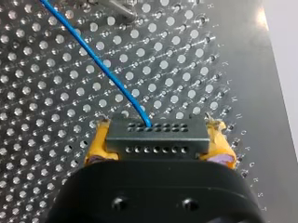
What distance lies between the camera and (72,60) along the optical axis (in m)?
0.315

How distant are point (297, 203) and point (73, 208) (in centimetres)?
33.2

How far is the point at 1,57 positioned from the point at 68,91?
84 millimetres

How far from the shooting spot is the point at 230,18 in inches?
11.30

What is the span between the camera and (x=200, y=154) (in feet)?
0.383

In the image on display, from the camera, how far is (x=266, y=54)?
29.1 centimetres

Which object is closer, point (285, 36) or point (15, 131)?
point (285, 36)

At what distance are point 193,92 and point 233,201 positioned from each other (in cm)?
24.1

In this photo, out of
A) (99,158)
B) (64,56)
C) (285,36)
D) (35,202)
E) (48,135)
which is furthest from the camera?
(35,202)

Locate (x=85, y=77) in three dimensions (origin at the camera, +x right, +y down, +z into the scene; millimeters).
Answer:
(-71, -38, 318)

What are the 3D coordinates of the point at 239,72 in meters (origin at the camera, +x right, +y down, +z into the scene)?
(0.098, -0.042, 0.299)

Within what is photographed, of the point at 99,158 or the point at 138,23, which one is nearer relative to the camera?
the point at 99,158

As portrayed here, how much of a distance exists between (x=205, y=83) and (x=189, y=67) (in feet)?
0.081

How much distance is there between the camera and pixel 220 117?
0.313 m

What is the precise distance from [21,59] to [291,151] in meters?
0.324

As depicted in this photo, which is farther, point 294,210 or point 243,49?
point 294,210

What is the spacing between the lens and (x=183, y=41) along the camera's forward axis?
0.297 m

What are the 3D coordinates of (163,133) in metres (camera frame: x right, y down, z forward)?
(0.006, 0.009, 0.118)

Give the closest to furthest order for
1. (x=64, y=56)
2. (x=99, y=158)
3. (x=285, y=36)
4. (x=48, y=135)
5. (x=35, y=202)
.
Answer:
(x=99, y=158)
(x=285, y=36)
(x=64, y=56)
(x=48, y=135)
(x=35, y=202)

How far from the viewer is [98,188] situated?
79mm

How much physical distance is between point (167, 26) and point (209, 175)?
0.240 meters

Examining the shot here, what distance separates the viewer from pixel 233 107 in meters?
0.308

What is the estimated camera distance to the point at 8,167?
0.356 metres
